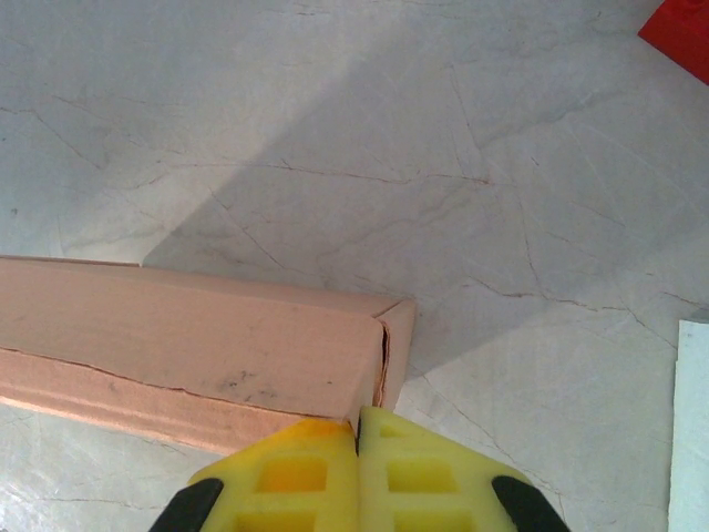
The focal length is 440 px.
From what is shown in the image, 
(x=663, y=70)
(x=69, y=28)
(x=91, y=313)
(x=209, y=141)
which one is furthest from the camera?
(x=69, y=28)

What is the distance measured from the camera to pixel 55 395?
0.319 feet

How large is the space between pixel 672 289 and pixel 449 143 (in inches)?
4.55

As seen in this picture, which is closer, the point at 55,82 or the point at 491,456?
the point at 491,456

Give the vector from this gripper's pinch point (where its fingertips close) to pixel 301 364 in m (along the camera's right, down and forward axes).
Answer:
(-0.012, -0.014, 0.003)

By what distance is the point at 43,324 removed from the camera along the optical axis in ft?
0.35

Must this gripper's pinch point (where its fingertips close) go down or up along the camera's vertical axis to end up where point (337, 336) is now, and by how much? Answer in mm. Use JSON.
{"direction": "up", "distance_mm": 18}

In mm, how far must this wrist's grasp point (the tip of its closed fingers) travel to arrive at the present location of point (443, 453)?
27

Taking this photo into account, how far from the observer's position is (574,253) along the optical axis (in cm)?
19.3

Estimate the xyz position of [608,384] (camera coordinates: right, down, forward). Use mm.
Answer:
(113, 51, 188)

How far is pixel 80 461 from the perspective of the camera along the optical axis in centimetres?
24.2

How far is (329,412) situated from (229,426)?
0.074 ft

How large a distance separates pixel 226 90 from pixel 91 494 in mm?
234

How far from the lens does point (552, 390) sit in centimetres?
19.3

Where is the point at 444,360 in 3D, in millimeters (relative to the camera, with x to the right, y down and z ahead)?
(44, 43, 203)

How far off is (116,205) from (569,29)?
246 mm

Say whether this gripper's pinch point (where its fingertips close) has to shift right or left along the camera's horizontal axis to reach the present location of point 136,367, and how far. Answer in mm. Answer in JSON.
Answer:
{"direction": "left", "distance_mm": 47}

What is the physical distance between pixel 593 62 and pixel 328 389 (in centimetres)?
19.4

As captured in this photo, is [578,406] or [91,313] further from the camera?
[578,406]

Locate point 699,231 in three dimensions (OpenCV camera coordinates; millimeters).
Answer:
(148, -15, 182)

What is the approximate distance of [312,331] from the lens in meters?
0.11

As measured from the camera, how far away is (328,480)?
6.4cm

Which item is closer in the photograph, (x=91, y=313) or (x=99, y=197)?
(x=91, y=313)

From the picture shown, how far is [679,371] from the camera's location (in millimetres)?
180

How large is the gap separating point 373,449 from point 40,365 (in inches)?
2.99

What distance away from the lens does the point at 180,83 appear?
23.7cm

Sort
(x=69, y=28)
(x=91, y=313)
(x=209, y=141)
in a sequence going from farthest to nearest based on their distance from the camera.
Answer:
1. (x=69, y=28)
2. (x=209, y=141)
3. (x=91, y=313)
